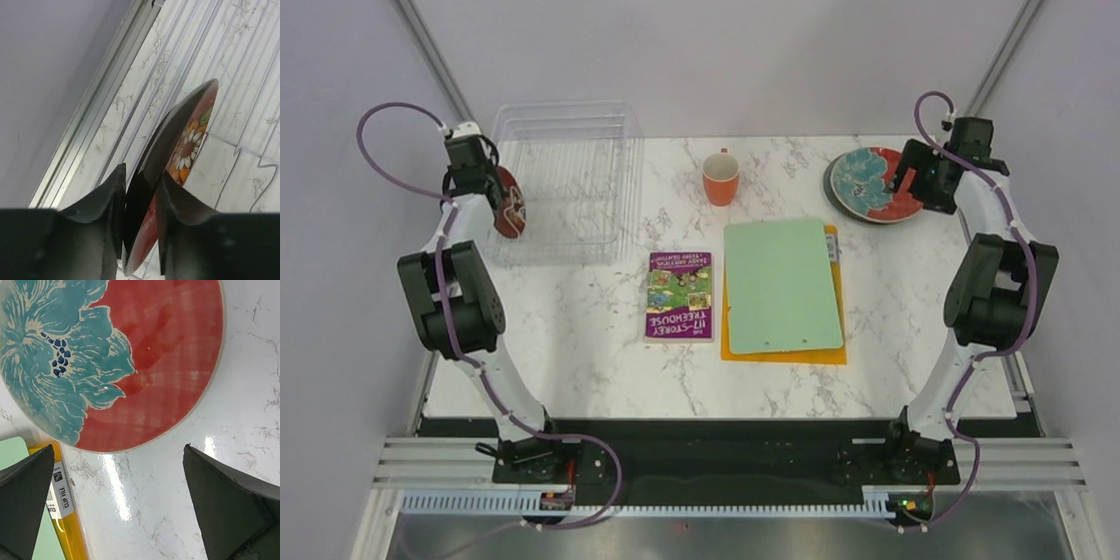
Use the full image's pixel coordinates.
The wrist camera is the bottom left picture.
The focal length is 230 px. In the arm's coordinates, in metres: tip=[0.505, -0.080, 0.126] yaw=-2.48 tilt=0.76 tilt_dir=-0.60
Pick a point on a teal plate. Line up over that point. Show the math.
Teal plate: at (110, 361)
Where the gripper would land: (136, 433)
Offset right in the picture ≈ -0.028 m
Offset up in the picture ≈ 0.066 m
Picture right, in the arm's axes = (cos(yaw), sin(yaw)) = (cos(-2.48), sin(-2.48)) = (-0.789, -0.614)
Picture up, in the arm's axes = (-sin(yaw), cos(yaw)) = (0.614, -0.789)
Move = offset right * picture right + offset up * picture up = -0.028 * (-0.789, -0.614) + 0.066 * (0.614, -0.789) = (0.063, -0.035) m
Goal = tip + move = (0.505, -0.080) + (0.063, -0.035) = (0.568, -0.115) m
Distance to move = sqrt(0.063^2 + (-0.035)^2) = 0.072 m
Lined up already (within 0.02 m)? 0.072 >= 0.02, so no
